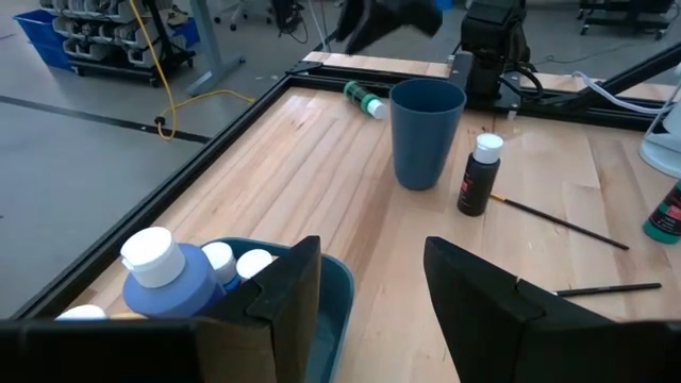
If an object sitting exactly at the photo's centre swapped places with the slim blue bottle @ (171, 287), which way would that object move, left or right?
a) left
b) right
a
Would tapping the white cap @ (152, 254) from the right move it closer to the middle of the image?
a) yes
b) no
b
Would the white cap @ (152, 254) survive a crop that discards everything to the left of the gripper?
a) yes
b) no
b
